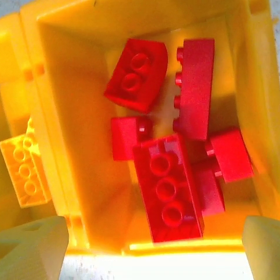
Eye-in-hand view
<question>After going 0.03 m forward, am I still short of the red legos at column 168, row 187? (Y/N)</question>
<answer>Y</answer>
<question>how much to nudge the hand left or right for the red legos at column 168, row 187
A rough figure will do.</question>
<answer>Close to 0.01 m to the right.</answer>
